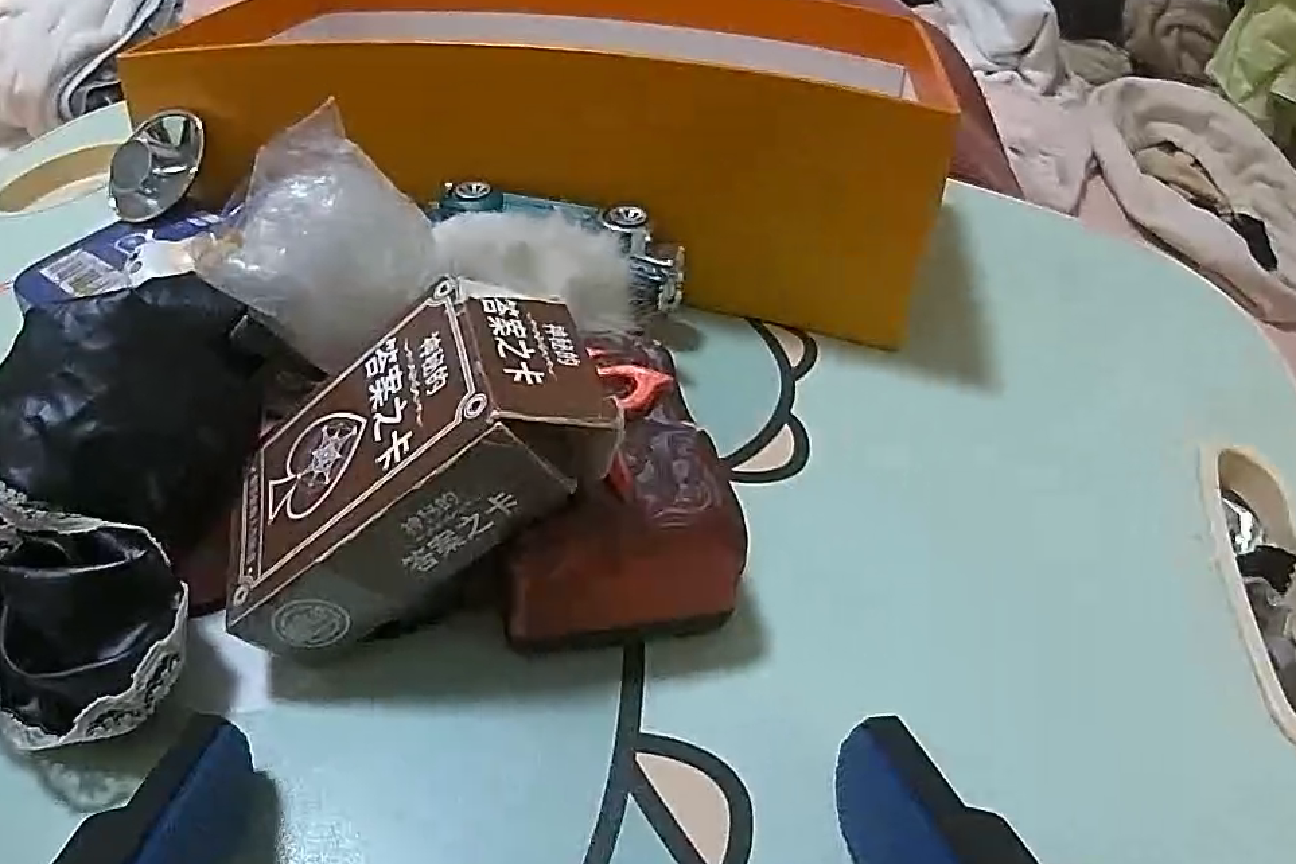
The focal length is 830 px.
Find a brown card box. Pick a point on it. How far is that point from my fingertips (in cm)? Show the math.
Where the fingertips would meet: at (550, 731), depth ≈ 12.9 cm
Brown card box: at (473, 423), depth ≈ 10.6 cm
Forward = object depth − fingertip depth = 10.6 − 12.9 = -2.3 cm
Right of the fingertips ≈ -1.0 cm
Down from the fingertips ≈ -4.7 cm
Total distance = √(forward² + right² + down²) = √((-2.3)² + (-1.0)² + (-4.7)²) = 5.3 cm
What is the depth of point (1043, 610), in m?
0.139
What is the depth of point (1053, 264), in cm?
24.1
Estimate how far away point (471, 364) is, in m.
0.113
